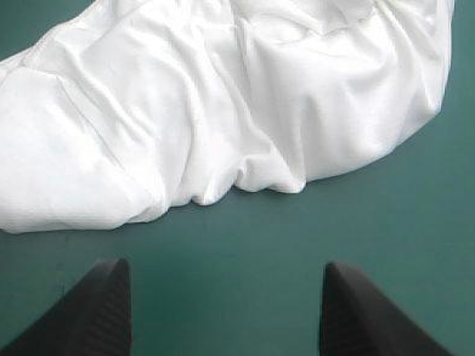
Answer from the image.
Question: What forward advance puts the fingertips level with the T-shirt at (x=233, y=67)?
Answer: 0.231 meters

Question: side-to-side offset of the T-shirt at (x=233, y=67) from fingertips
Answer: 0.006 meters to the right

